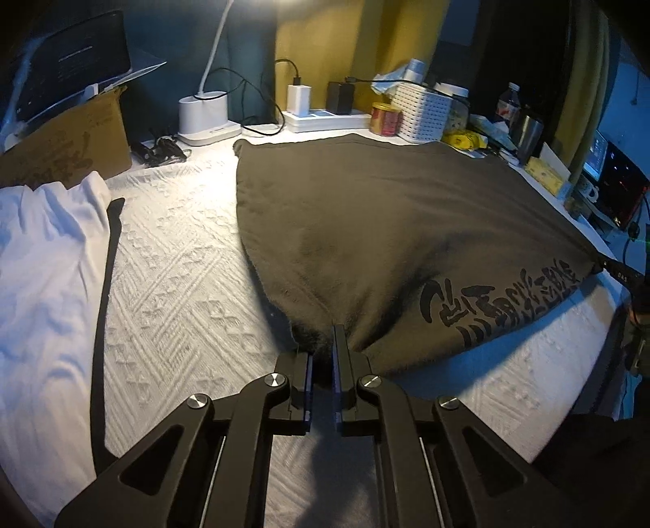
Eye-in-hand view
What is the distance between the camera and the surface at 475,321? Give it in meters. 0.153 m.
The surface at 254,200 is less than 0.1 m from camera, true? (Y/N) N.
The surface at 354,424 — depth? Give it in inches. 2.6 in.
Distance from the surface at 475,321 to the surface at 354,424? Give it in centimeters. 13.3 cm.
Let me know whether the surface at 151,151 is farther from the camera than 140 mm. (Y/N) Y.
